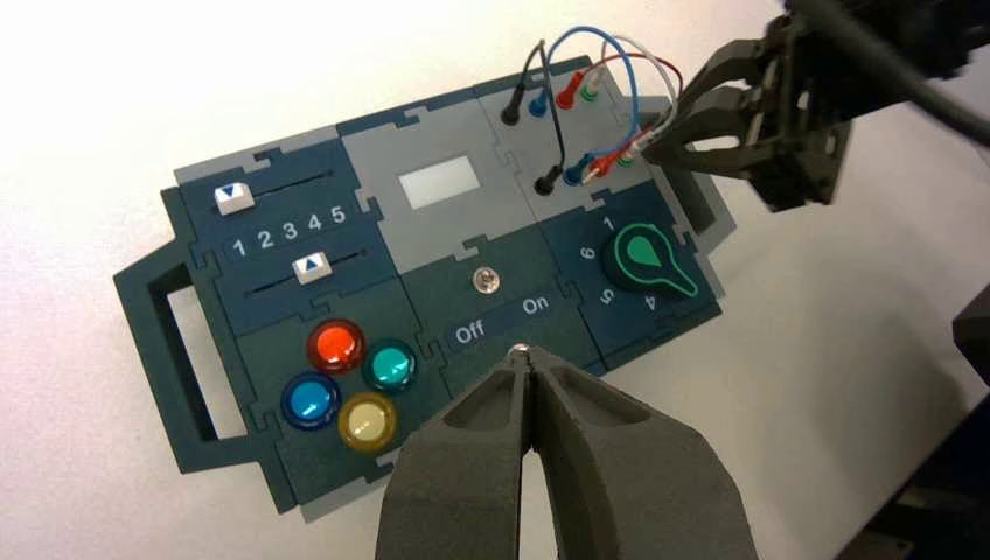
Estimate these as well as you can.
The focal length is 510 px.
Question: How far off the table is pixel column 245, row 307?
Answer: about 0.087 m

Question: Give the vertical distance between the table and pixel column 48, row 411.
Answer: about 0.000 m

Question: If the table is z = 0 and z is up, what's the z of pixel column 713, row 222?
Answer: about 0.086 m

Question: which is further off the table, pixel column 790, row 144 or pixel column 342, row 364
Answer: pixel column 790, row 144

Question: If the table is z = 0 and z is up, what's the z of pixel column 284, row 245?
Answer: about 0.087 m

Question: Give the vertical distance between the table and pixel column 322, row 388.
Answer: about 0.093 m

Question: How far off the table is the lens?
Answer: about 0.395 m

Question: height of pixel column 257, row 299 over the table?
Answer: about 0.087 m

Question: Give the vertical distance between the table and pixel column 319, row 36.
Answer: about 0.000 m

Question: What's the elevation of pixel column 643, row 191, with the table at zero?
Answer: about 0.086 m

